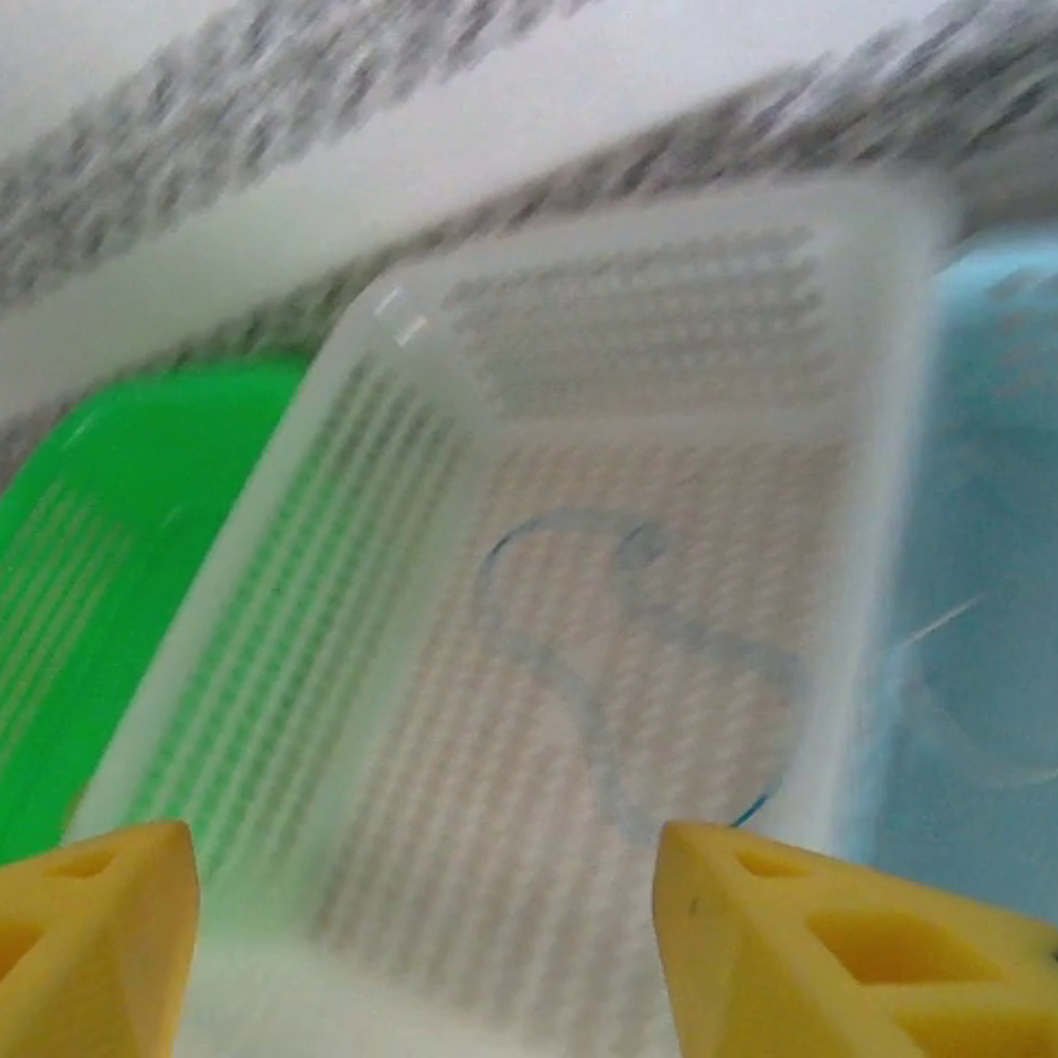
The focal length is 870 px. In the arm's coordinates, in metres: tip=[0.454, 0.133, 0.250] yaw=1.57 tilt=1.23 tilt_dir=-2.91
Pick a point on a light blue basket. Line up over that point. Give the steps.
Light blue basket: pixel (997, 761)
Where the gripper would land: below the image
Gap right in the image ≈ 0.069 m
Gap up in the image ≈ 0.087 m
Image right, in the arm's axes = (cos(yaw), sin(yaw)) = (cos(1.57), sin(1.57)) = (0.001, 1.000)
Image up, in the arm's axes = (-sin(yaw), cos(yaw)) = (-1.000, 0.001)
Move = gap right × image right + gap up × image up = 0.069 × (0.001, 1.000) + 0.087 × (-1.000, 0.001) = (-0.087, 0.069) m
Goal = tip + move = (0.454, 0.133) + (-0.087, 0.069) = (0.367, 0.202) m
Distance to move = √((-0.087)² + 0.069²) = 0.111 m
Lined up before the move (within 0.02 m)? 0.111 ≥ 0.02, so no
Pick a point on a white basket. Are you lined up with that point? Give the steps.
White basket: pixel (560, 527)
Where the gripper would land: below the image
Gap right in the image ≈ -0.060 m
Gap up in the image ≈ 0.239 m
Image right, in the arm's axes = (cos(yaw), sin(yaw)) = (cos(1.57), sin(1.57)) = (0.001, 1.000)
Image up, in the arm's axes = (-sin(yaw), cos(yaw)) = (-1.000, 0.001)
Move = gap right × image right + gap up × image up = -0.060 × (0.001, 1.000) + 0.239 × (-1.000, 0.001) = (-0.239, -0.060) m
Goal = tip + move = (0.454, 0.133) + (-0.239, -0.060) = (0.215, 0.073) m
Distance to move = √((-0.239)² + (-0.060)²) = 0.246 m
Lined up (within 0.02 m)? 0.246 ≥ 0.02, so no
